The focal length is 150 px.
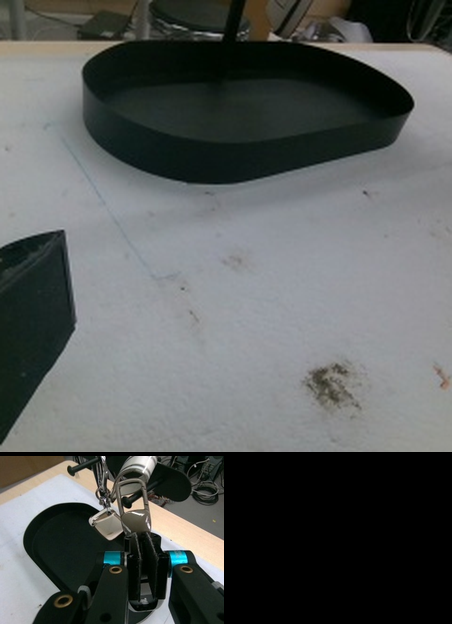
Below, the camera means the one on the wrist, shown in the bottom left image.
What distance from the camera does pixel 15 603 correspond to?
0.263 metres

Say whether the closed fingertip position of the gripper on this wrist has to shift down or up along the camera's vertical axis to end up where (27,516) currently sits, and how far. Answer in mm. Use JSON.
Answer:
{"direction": "up", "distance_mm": 62}

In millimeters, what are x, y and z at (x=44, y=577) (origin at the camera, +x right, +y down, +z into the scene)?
(-120, 67, 283)

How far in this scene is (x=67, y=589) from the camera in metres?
0.263

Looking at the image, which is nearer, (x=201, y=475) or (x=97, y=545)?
(x=97, y=545)

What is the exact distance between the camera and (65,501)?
396mm

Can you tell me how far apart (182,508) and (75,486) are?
104.3 centimetres

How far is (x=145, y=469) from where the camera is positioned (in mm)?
116

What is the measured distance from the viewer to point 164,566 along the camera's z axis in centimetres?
7.8

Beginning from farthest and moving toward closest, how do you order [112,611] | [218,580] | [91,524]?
[218,580] > [91,524] > [112,611]

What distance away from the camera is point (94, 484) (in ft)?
1.389

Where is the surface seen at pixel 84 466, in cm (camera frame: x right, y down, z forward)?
(-2.5, -6.6, 13.9)

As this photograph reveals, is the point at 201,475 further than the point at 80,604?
Yes

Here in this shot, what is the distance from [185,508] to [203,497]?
0.218 m

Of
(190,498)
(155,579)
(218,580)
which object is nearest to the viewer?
(155,579)

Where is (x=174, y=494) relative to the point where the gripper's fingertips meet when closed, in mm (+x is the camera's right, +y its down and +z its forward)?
(31, -42, 4)

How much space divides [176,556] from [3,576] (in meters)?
0.323

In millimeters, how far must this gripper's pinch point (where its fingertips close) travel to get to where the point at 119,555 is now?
29

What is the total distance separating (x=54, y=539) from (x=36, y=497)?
0.542 feet

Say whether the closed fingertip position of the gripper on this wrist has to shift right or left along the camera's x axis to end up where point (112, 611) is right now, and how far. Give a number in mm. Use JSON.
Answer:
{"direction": "left", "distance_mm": 19}

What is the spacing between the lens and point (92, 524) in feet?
0.633

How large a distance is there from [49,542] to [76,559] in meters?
0.076

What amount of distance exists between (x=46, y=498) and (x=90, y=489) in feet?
0.375

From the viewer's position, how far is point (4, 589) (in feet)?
0.920

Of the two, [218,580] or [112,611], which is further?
[218,580]

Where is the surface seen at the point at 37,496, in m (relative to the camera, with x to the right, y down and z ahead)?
(-0.197, -0.117, 0.422)

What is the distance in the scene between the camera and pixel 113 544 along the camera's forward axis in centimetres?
30.4
